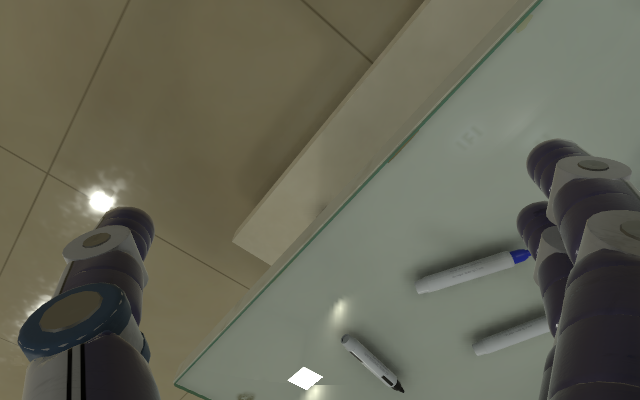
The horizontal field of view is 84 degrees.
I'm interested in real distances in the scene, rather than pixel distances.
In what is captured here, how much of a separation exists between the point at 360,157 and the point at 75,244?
0.574 m

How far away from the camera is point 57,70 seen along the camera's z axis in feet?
2.225

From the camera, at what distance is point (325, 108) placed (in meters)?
0.707

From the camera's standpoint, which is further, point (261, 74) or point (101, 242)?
point (261, 74)

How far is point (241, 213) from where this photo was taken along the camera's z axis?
82.3 centimetres

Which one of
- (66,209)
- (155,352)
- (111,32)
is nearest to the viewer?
(111,32)

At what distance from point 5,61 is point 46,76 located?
73 millimetres

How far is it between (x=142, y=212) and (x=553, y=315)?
0.430ft

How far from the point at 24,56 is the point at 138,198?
33.2cm

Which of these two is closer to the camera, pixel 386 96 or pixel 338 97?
pixel 386 96

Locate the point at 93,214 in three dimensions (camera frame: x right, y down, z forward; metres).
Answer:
(-0.528, 0.034, 0.829)

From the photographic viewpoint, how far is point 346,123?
2.047 ft

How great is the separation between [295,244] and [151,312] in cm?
78.4

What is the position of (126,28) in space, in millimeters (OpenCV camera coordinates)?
(-349, -310, 642)

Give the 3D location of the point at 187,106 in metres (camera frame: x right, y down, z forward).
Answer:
(-0.263, -0.186, 0.708)

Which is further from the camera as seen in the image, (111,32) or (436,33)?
(111,32)

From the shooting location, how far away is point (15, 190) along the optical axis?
0.802 meters

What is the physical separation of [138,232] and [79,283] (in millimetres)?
34

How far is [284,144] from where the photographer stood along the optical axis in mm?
743

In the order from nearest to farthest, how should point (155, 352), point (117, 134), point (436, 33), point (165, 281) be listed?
point (436, 33) < point (117, 134) < point (165, 281) < point (155, 352)

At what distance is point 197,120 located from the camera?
721mm

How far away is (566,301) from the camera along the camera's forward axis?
0.203 feet

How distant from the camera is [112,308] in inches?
3.04
